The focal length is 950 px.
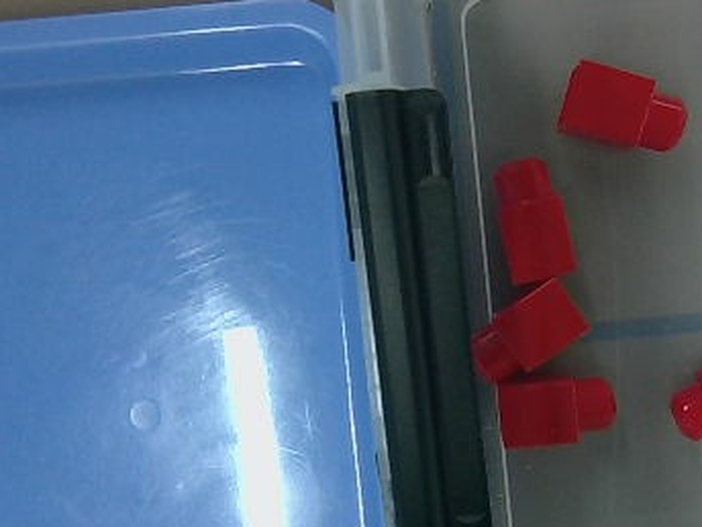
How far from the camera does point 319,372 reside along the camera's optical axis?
49.3cm

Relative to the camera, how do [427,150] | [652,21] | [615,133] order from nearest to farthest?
1. [427,150]
2. [615,133]
3. [652,21]

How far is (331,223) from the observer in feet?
1.610

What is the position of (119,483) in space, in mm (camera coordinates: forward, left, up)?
(505, 121, -115)

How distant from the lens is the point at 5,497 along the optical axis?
0.511 metres

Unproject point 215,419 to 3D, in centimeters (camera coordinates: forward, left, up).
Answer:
(49.9, 7.0, -8.2)

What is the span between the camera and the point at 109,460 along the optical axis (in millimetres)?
505

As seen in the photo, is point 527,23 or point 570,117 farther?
point 527,23

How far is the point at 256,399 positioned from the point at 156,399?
0.052 meters

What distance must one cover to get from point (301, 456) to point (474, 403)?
0.198m

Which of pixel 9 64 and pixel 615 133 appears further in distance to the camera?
pixel 9 64

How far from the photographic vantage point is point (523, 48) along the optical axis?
477 mm

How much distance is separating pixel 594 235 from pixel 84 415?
0.918 ft

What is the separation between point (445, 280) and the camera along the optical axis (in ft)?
1.031

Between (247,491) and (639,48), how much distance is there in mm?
303

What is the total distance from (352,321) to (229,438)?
0.292ft

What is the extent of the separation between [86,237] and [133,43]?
0.100 metres

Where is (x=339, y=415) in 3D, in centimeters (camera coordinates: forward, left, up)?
(49.3, 0.6, -7.9)

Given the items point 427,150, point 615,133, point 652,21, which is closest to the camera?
point 427,150

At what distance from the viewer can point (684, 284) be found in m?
0.472

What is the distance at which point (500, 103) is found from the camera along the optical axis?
479 mm

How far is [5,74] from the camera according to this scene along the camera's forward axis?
1.622ft

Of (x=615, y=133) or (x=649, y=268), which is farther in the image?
(x=649, y=268)
